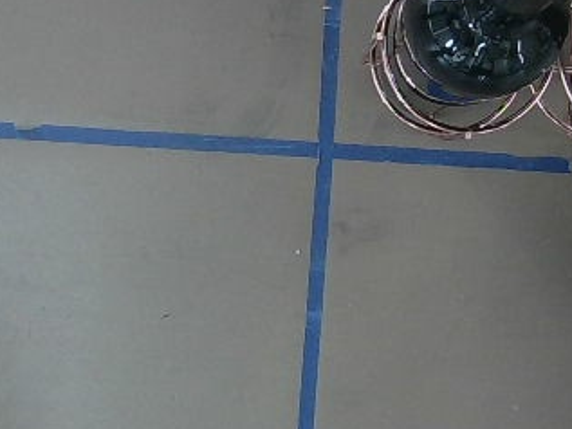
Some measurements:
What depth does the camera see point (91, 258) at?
21 inches
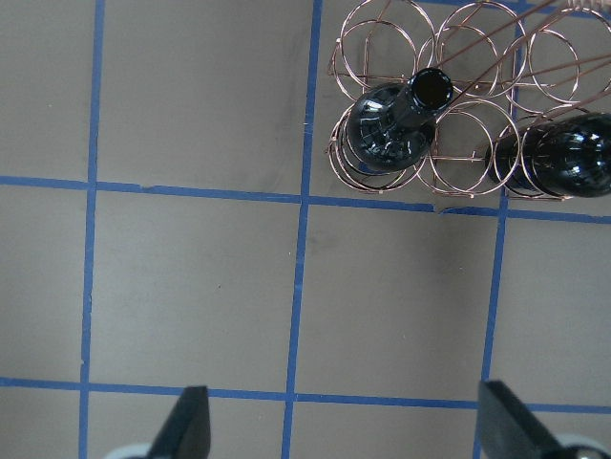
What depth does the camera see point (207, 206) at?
20 inches
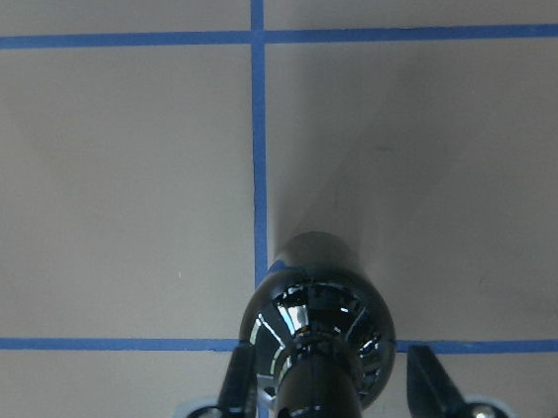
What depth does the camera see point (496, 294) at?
14 inches
